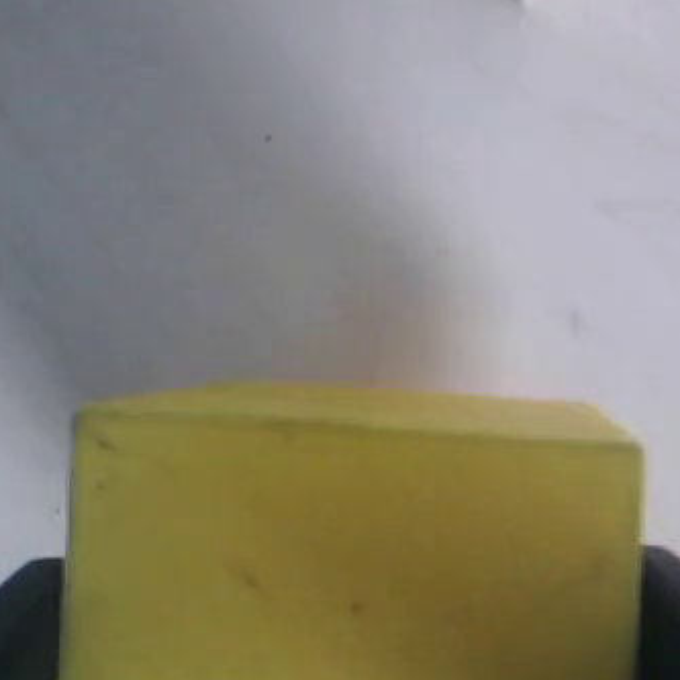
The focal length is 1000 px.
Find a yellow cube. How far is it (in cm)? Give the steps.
Pixel: (352, 603)
Opposite edges: (65, 627), (634, 649)
Apparent size = sqrt((634 - 65)**2 + (649 - 627)**2) = 569 px
Physical size ~ 5.2 cm
Distance = focal length * physical size / apparent size = 1000 * 5.2 / 569 = 9.1 cm
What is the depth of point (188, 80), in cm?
18.4
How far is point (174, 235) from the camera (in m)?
0.19
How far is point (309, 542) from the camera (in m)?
0.09
